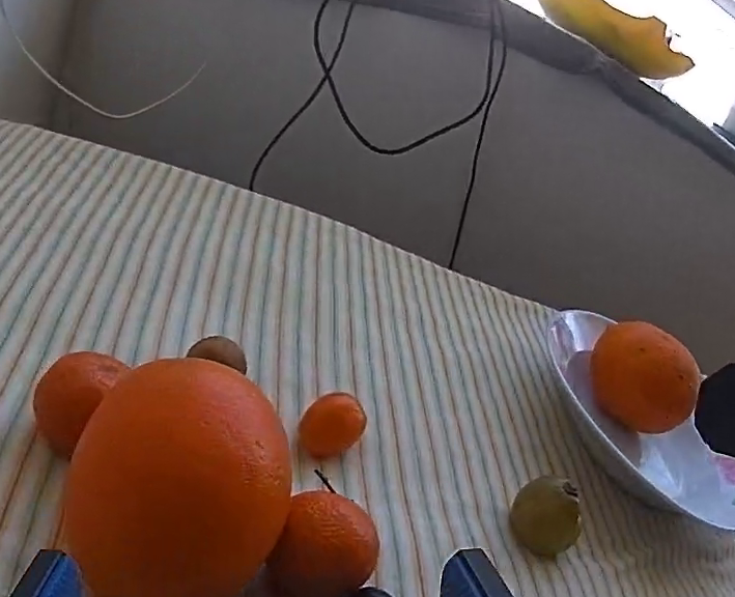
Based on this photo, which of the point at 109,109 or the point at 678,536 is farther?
the point at 109,109

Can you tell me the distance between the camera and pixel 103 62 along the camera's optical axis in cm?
52.5

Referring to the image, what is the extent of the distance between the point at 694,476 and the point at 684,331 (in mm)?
416

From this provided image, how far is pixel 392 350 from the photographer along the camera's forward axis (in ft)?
1.087

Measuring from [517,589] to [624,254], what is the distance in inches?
20.37

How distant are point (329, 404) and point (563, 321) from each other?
0.642 feet

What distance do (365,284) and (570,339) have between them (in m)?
0.134

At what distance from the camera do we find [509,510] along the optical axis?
27.3 cm

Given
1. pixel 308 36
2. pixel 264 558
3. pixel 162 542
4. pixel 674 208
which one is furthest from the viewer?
pixel 674 208

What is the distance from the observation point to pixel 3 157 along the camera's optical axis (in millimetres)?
332

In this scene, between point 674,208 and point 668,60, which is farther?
point 674,208

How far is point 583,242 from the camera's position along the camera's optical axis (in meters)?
0.659

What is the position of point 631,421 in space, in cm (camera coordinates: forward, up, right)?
(35.8, -6.8, 16.2)

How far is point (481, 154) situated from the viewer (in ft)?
1.980

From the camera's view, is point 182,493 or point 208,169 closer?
point 182,493

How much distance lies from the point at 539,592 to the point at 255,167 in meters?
0.467

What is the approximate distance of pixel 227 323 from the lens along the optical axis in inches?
11.62

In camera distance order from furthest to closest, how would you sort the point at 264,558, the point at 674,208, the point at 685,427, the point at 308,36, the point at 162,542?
the point at 674,208, the point at 308,36, the point at 685,427, the point at 264,558, the point at 162,542

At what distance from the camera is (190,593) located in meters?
0.147

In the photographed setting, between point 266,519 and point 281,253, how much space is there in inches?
8.71

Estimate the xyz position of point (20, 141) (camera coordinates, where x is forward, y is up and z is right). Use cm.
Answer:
(35.2, 10.7, -21.2)

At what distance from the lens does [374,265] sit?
0.397m

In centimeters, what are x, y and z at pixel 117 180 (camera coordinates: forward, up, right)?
(35.9, 7.4, -14.7)
